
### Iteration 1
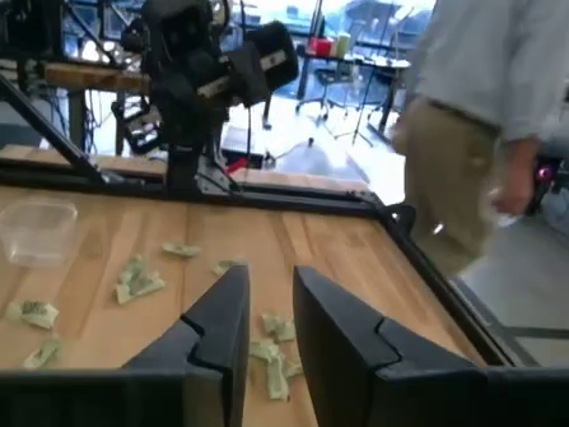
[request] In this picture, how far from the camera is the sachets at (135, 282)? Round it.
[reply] 48 cm
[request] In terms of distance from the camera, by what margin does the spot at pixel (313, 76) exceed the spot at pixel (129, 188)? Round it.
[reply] 366 cm

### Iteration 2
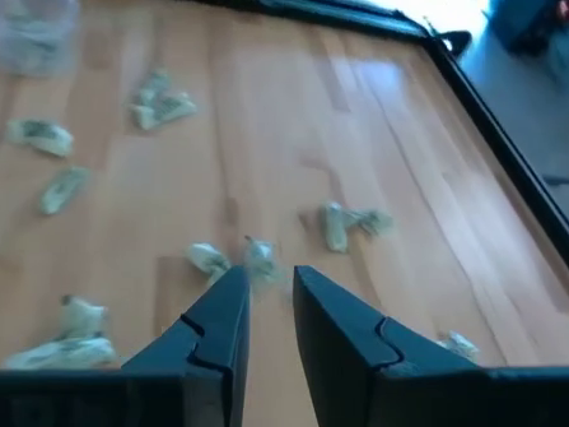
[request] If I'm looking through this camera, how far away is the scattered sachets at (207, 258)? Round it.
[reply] 29 cm
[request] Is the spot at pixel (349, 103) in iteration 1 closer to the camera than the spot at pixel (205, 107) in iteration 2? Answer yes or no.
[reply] No

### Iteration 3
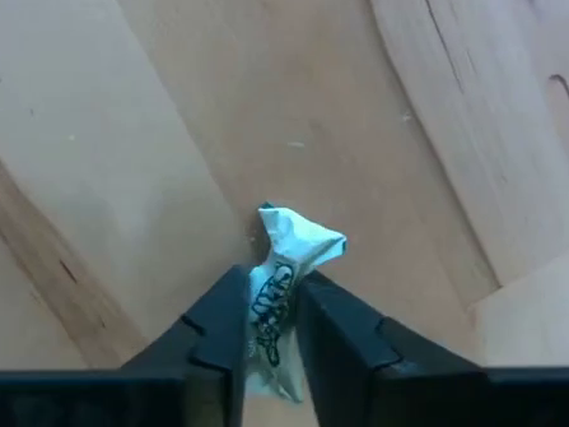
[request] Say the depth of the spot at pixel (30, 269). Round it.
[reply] 10 cm
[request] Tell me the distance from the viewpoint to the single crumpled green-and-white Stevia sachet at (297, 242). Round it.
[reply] 10 cm
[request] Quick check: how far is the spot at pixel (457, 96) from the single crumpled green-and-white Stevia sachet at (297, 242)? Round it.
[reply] 6 cm
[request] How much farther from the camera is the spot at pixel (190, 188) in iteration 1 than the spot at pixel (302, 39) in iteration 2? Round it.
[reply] 12 cm
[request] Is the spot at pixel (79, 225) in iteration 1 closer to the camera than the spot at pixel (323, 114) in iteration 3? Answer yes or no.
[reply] No
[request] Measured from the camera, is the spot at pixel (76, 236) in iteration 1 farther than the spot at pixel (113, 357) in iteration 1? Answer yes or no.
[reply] Yes
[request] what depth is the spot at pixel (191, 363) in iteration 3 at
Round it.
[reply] 6 cm
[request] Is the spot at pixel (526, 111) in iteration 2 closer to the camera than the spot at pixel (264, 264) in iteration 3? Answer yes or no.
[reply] No
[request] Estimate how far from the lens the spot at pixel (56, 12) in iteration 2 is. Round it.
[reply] 37 cm
